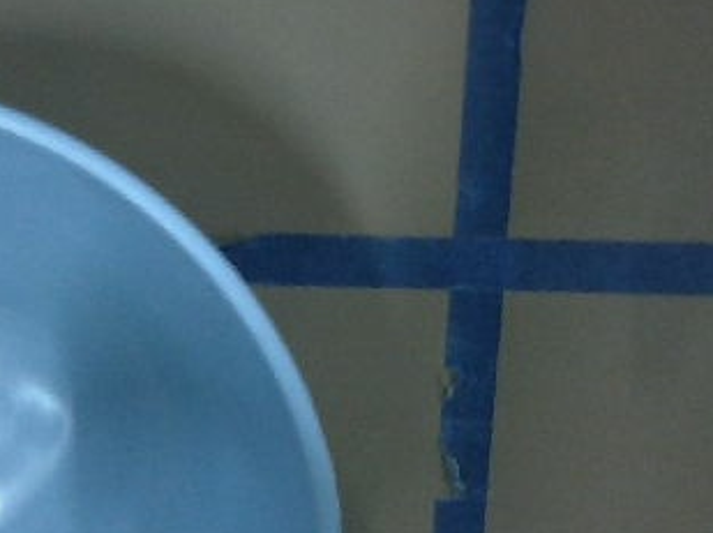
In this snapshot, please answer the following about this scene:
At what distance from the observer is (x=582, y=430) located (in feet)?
0.680

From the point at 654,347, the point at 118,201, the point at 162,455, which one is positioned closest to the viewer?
the point at 118,201

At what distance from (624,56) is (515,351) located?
0.185 feet

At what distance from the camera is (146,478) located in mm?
186

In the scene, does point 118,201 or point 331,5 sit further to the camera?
point 331,5

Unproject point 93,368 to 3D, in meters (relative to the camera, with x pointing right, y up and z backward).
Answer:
(-0.046, -0.018, -0.185)

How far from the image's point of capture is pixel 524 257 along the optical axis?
0.200 metres

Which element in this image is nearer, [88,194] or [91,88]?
[88,194]

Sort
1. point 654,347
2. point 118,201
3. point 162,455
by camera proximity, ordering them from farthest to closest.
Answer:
point 654,347, point 162,455, point 118,201

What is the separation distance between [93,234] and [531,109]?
82 mm

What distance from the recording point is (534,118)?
0.645 feet

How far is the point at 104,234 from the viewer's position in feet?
0.537

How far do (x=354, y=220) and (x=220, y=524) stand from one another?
0.195 feet

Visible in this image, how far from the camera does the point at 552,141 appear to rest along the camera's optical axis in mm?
198

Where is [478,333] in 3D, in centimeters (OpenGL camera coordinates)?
(2.2, -1.2, -20.2)

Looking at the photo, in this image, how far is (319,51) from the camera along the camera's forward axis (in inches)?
7.49

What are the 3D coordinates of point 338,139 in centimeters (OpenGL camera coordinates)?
(-0.3, 2.3, -19.3)

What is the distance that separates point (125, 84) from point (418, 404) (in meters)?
0.080

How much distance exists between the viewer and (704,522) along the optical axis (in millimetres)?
213

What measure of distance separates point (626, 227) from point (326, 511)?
8.3 centimetres

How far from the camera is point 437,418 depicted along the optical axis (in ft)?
0.669

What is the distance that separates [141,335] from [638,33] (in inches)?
4.01
